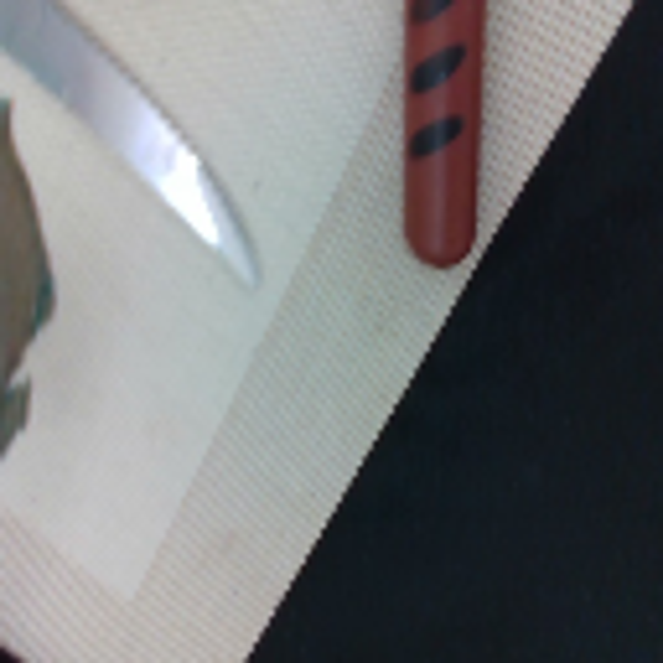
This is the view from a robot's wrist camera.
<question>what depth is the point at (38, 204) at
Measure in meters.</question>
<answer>0.151</answer>
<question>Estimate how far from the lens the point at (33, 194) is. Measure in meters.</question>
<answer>0.150</answer>
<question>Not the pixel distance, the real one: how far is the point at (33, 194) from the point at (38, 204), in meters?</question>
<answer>0.002</answer>
